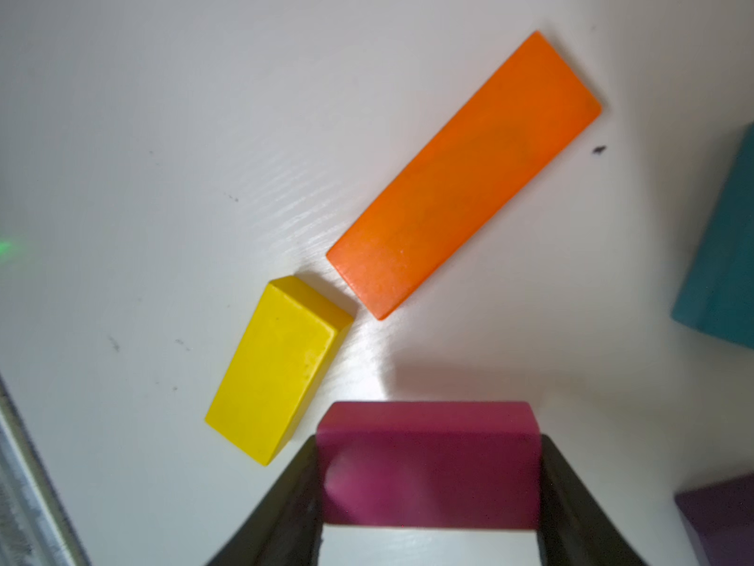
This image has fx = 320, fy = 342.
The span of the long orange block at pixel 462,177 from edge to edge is 3 cm.
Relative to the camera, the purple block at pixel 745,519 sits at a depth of 9 cm.
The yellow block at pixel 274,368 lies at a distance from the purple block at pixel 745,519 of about 15 cm.
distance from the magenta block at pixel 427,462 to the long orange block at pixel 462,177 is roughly 8 cm
